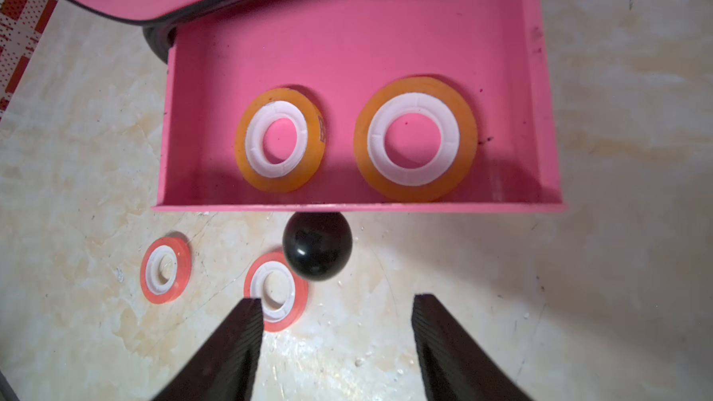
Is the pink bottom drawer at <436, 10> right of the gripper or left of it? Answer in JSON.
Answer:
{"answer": "right"}
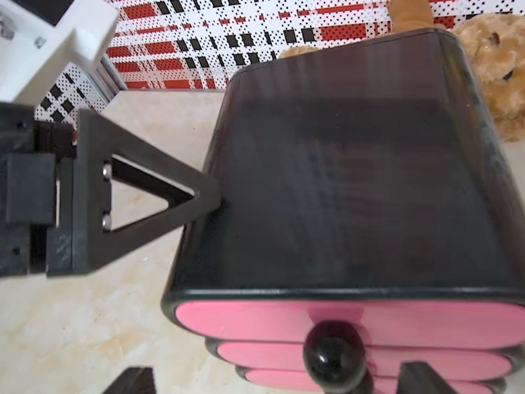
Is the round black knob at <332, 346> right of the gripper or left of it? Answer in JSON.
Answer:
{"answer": "right"}
